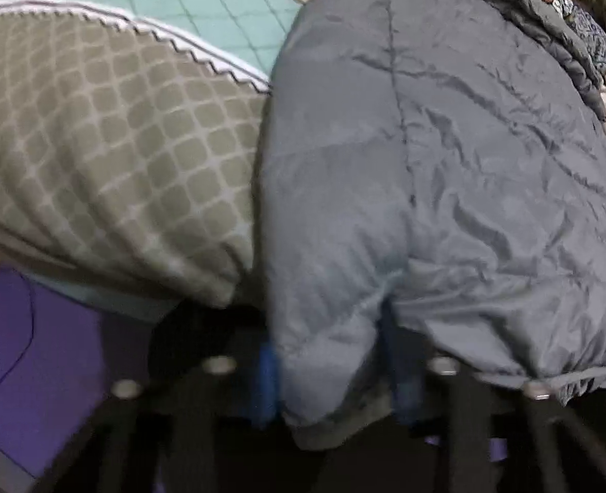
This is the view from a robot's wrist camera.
Query: What's the range from the camera to the surface at <441, 101>? No need to be exact. Tell me briefly.
Result: Roughly 15 centimeters from the viewpoint.
Query: Say whether the patterned bedspread at <84, 132> is located less than 5.3 centimeters from the camera that shot this.
Result: No
Query: So is the surface at <230, 168> further from the camera than 4.7 centimeters, would you say?
Result: Yes
Query: the depth at the grey quilted puffer jacket at <455, 152>? No need to be exact. Tell me briefly.
Result: 14 centimeters.
Query: Depth check: which is nearer the camera, the surface at <495, 352> or the surface at <77, 178>? Answer in a sentence.
Result: The nearer one is the surface at <77, 178>.
